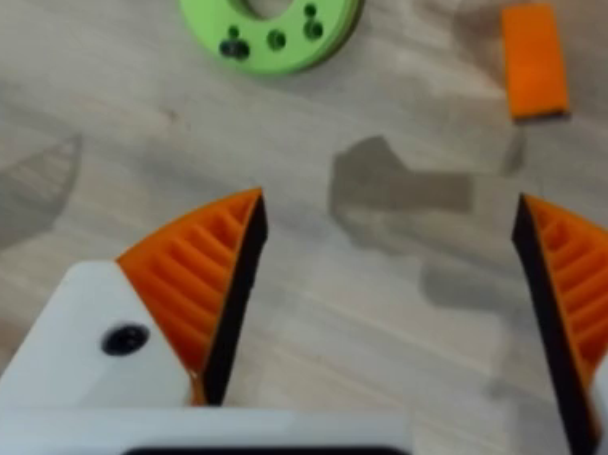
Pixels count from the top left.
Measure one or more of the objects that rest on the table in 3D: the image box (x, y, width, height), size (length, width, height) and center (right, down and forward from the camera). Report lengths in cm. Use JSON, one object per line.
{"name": "orange rectangular block", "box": [502, 3, 67, 117], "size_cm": [4.0, 2.0, 8.6], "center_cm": [9.1, -7.0, 22.7]}

